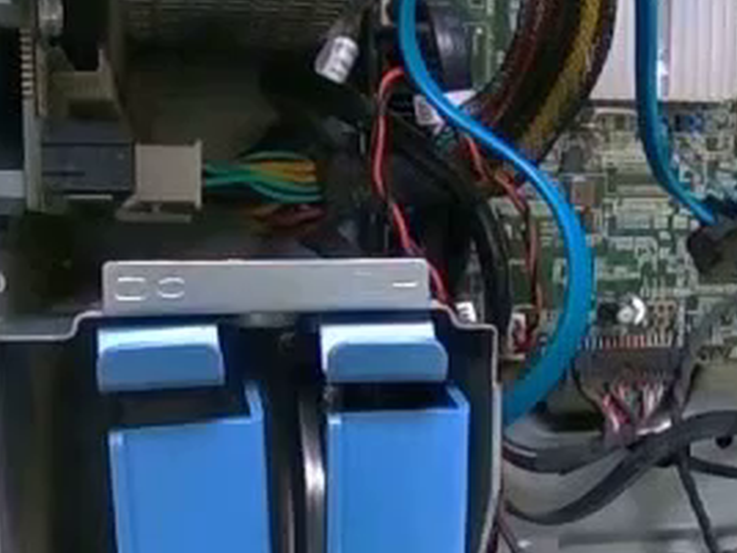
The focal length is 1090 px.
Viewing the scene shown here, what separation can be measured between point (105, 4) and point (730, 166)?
0.619 feet

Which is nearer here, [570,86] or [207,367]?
[207,367]

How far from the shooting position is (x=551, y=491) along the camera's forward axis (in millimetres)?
309

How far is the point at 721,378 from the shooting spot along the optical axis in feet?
1.04

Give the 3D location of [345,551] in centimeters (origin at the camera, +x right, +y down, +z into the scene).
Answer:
(-0.3, 3.9, 15.1)

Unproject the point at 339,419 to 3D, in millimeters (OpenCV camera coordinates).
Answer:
(-4, 20, 150)

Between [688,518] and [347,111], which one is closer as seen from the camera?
[347,111]

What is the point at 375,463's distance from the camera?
151 mm

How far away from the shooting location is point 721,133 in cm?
30.3

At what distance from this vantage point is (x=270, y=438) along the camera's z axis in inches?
6.18

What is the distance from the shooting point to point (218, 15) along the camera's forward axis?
233mm

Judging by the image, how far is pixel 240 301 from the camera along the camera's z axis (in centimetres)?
14.7

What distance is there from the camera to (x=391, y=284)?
151mm

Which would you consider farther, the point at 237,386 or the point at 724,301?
the point at 724,301

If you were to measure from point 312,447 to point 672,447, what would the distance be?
17.4cm

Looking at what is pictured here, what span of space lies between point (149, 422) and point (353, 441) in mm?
28

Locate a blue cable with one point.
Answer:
[576, 270]

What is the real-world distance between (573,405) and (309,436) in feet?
0.52
